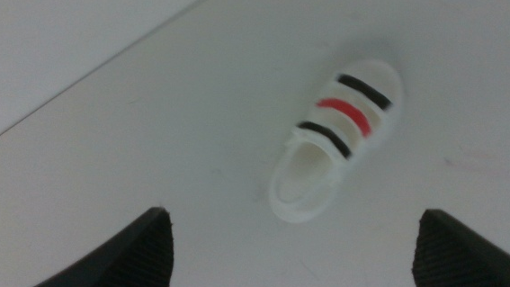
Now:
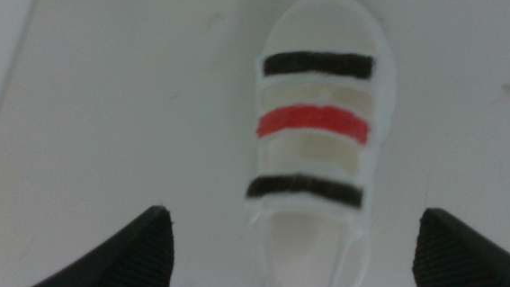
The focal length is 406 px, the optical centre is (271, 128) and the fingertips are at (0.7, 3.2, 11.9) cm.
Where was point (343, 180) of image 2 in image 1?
[347, 144]
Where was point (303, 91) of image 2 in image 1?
[350, 98]
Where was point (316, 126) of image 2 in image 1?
[348, 115]
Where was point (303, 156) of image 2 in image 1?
[333, 124]
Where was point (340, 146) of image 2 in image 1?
[352, 129]
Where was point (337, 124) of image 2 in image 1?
[358, 119]
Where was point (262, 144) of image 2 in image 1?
[315, 108]
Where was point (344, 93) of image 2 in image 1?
[368, 110]
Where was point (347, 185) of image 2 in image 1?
[347, 147]
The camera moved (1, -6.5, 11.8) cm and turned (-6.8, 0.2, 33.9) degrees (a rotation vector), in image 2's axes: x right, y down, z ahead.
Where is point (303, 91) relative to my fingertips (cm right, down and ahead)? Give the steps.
Match in image 1: (350, 98)
Lens distortion: small
With the camera's turn undone = (350, 98) rotated by (6.8, -0.2, -33.9) degrees = (305, 12)
Parallax in y = 12 − 91 = -79 px
Pixels from centre = 12 − 128 = -116 px
Depth = (focal length × move down − pixels from centre × move ahead) ÷ parallax = (406 × (-6.5) − (-116) × 11.8) ÷ (-79) = (-2639 − (-1368.8)) ÷ (-79) = -1270.2 ÷ (-79) = 16.1 cm
Right of the camera = (x − centre x) × depth ÷ focal length = (303 − 271) × 16.1 ÷ 406 = 1.3 cm
Down from the camera = (y − centre y) × depth ÷ focal length = (91 − 128) × 16.1 ÷ 406 = -1.5 cm
From the fingertips = (right, down, depth) − fingertips = (1.3, -1.5, 16.1) − (0.7, 3.2, 11.9) = (0.6, -4.7, 4.2) cm
Would the fingertips close on that exact spot? no
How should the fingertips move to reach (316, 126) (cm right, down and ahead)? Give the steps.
Match in image 1: (348, 115)
Lens distortion: small
With the camera's turn undone = (348, 115) rotated by (6.8, -0.2, -33.9) degrees = (313, 28)
Parallax in y = 28 − 126 = -98 px
Pixels from centre = 28 − 128 = -100 px
Depth = (focal length × move down − pixels from centre × move ahead) ÷ parallax = (406 × (-6.5) − (-100) × 11.8) ÷ (-98) = (-2639 − (-1180)) ÷ (-98) = -1459 ÷ (-98) = 14.9 cm
Right of the camera = (x − centre x) × depth ÷ focal length = (316 − 271) × 14.9 ÷ 406 = 1.7 cm
Down from the camera = (y − centre y) × depth ÷ focal length = (126 − 128) × 14.9 ÷ 406 = -0.1 cm
From the fingertips = (right, down, depth) − fingertips = (1.7, -0.1, 14.9) − (0.7, 3.2, 11.9) = (1.0, -3.3, 3.0) cm
Would the fingertips close on that exact spot? no
